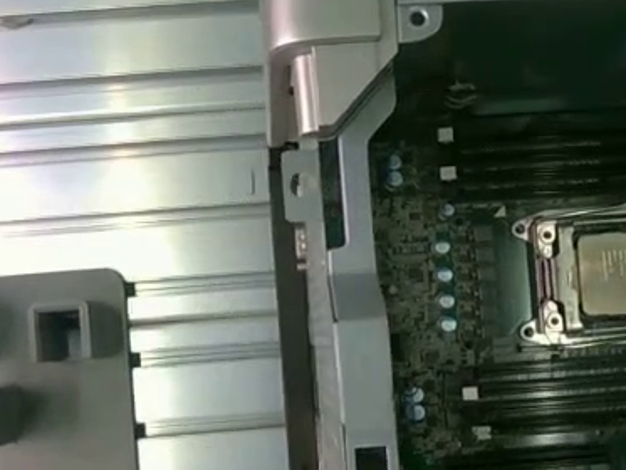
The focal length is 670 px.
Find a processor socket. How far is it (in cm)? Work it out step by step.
Pixel: (611, 266)
Endpoints: (603, 209), (613, 341)
Span in the image = sqrt((613 - 603)^2 + (341 - 209)^2) = 132 px
Physical span ≈ 7.2 cm
Distance from the camera = focal length * physical span / span in the image = 670 * 7.2 / 132 = 36.5 cm
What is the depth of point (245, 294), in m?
0.375
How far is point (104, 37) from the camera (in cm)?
37.9
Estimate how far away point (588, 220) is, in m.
0.358
